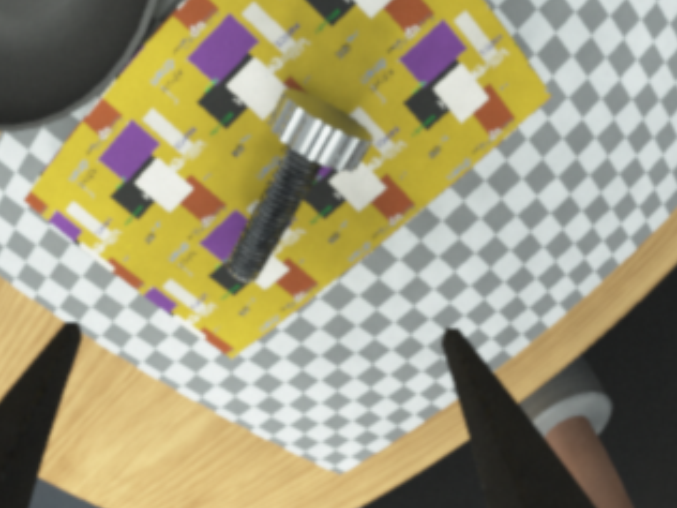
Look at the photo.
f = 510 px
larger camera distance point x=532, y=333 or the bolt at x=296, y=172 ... Point x=532, y=333
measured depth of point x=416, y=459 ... 41 cm
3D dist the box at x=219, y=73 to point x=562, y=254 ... 24 cm
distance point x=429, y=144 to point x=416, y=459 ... 30 cm
